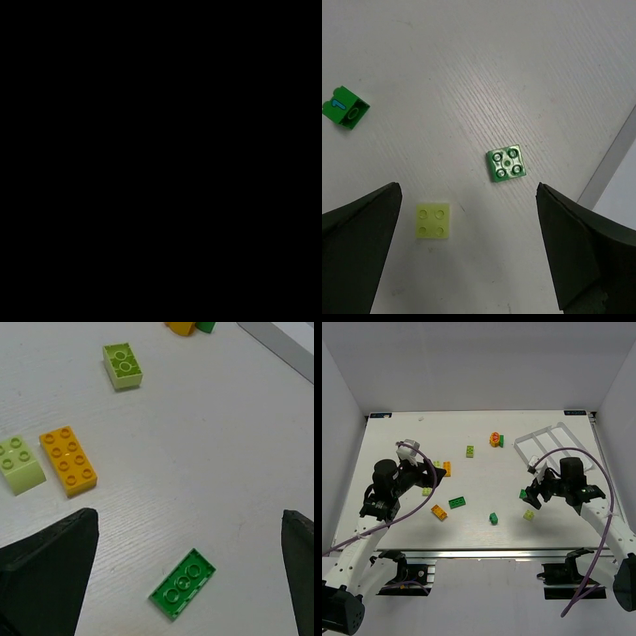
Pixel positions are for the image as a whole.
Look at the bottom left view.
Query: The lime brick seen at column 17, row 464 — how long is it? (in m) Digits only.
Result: 0.050
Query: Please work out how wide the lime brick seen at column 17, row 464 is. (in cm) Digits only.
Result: 3.3
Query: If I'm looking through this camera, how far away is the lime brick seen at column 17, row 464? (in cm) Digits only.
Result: 33.9
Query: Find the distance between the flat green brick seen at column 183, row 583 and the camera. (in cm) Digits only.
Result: 35.5
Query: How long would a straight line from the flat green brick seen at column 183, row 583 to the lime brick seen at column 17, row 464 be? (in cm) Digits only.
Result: 19.2
